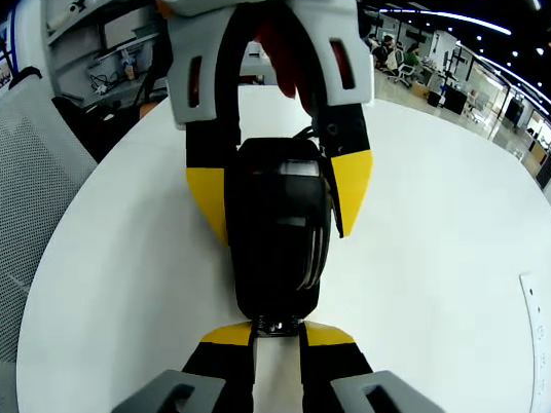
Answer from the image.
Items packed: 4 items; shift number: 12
Pick the farther one: the spot at pixel column 120, row 257 or the point at column 276, row 226. Reply in plain English. Answer: That would be the spot at pixel column 120, row 257.
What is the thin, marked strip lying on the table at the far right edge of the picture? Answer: A ruler
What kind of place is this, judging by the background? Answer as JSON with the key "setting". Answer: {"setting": "office"}
Report the depth value at the point at column 278, row 326. Roughly is fine. Reply in plain English. Answer: About 106 millimetres from the camera.
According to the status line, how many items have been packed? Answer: 4 items
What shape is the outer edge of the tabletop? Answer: Rounded
